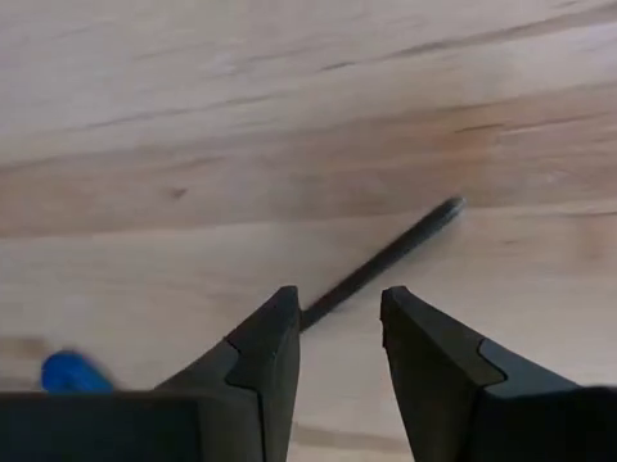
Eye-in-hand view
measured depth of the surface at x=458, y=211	5 inches
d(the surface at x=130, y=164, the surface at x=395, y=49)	4 inches
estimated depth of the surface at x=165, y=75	5 inches
